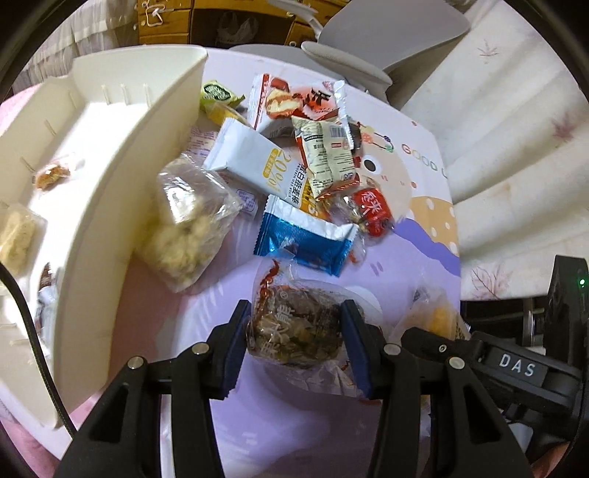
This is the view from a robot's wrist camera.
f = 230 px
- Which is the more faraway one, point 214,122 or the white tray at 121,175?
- Point 214,122
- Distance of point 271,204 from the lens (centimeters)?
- Roughly 17.1 centimeters
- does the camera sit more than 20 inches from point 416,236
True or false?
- False
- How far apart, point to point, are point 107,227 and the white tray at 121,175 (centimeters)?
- Roughly 3.3 centimeters
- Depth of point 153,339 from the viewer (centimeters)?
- Roughly 14.5 centimeters
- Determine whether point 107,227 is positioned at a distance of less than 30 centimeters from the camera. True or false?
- True
